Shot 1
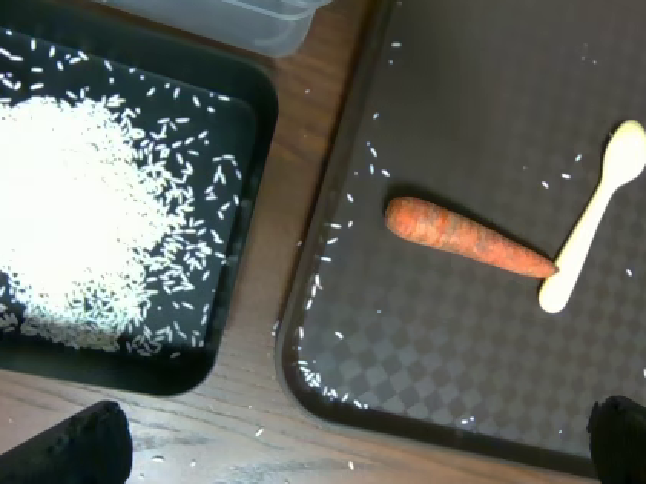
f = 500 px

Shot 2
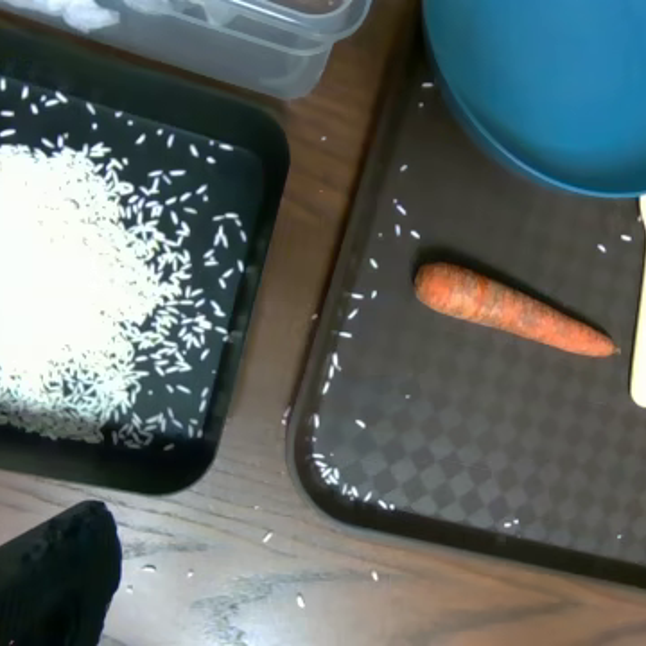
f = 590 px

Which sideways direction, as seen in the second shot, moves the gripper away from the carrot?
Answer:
Left
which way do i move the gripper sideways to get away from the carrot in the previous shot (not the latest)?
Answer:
Left
